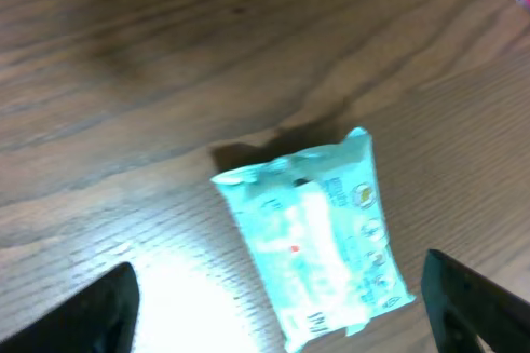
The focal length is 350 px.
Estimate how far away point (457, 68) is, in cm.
22.2
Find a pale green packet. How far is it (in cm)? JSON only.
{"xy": [301, 198], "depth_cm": 17.1}
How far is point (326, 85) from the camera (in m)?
0.199
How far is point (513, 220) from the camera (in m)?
0.265
